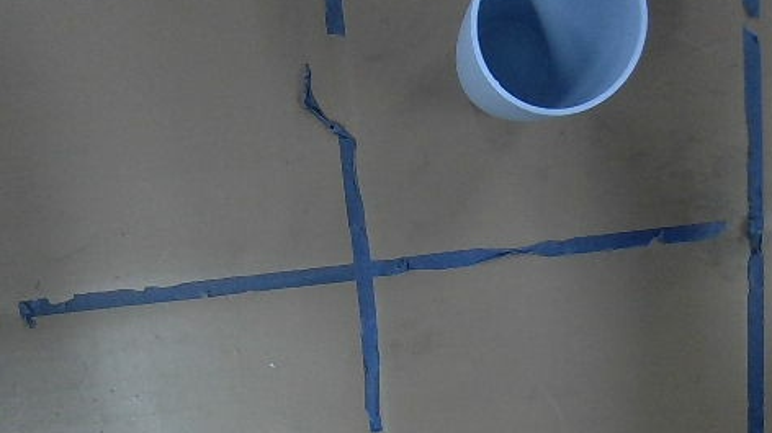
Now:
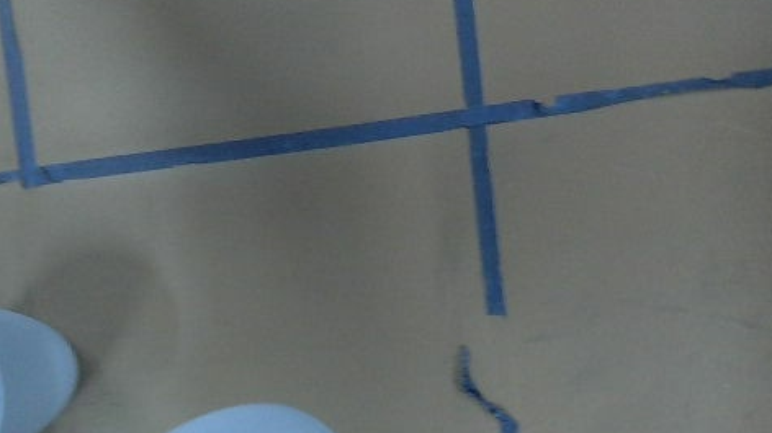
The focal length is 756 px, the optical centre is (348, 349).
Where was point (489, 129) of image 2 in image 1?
out of view
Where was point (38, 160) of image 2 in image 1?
out of view
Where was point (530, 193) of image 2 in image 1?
out of view
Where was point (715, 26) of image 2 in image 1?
out of view
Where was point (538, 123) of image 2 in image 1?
out of view
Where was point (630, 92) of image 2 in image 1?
out of view
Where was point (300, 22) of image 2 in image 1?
out of view
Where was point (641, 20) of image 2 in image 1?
out of view
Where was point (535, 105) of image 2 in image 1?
out of view
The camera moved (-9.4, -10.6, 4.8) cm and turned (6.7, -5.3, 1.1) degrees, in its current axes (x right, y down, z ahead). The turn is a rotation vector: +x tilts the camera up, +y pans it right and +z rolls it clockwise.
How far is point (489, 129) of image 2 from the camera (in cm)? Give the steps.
Same point in image 1: out of view, so can't triangulate
Estimated depth ≈ 39.4 cm
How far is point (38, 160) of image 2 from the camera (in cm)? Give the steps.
Same point in image 1: out of view, so can't triangulate
Estimated depth ≈ 41.0 cm
